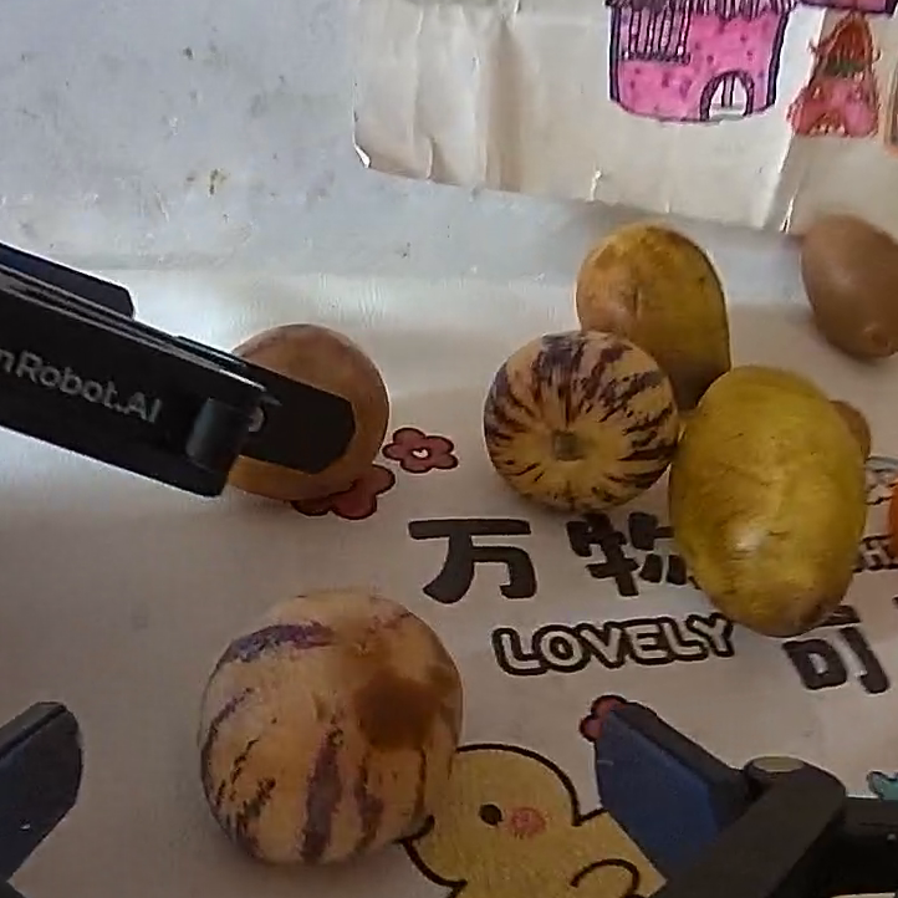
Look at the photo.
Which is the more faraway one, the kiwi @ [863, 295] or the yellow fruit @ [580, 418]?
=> Probably the kiwi.
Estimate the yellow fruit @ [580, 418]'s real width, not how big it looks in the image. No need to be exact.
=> Something like 5 centimetres.
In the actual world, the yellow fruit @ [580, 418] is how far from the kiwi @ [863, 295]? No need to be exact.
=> It comes to 19 centimetres.
